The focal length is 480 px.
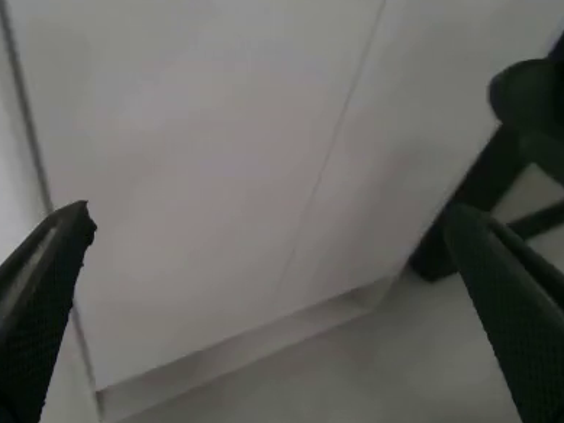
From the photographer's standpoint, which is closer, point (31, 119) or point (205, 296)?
point (31, 119)

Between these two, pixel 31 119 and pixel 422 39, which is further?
pixel 422 39

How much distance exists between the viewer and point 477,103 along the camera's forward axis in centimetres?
46.5

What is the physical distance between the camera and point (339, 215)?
0.438 m

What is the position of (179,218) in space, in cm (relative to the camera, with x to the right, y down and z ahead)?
(-6.8, 0.4, 30.5)

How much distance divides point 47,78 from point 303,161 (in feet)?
0.639

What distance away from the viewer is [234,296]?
0.424 metres

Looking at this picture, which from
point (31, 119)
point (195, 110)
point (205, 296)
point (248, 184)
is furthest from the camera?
point (205, 296)

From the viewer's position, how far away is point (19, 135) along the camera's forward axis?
0.656ft

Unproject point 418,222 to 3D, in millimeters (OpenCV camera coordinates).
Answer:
(161, 14, 585)

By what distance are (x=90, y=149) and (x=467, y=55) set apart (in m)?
0.305

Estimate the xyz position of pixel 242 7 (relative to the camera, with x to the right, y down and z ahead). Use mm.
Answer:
(-20, -98, 232)

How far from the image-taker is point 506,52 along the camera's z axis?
1.411 feet

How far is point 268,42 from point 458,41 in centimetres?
18.2

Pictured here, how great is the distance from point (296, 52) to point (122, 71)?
104 mm

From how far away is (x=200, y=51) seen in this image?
233 millimetres

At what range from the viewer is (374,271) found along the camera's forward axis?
0.609 m

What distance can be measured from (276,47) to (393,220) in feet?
1.017

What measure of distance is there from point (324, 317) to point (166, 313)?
1.047 ft

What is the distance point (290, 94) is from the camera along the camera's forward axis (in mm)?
294

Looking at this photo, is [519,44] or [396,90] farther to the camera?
[519,44]

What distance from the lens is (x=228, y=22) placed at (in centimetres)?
23.2

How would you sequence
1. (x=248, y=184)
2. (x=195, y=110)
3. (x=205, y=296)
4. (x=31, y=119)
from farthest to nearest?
(x=205, y=296), (x=248, y=184), (x=195, y=110), (x=31, y=119)
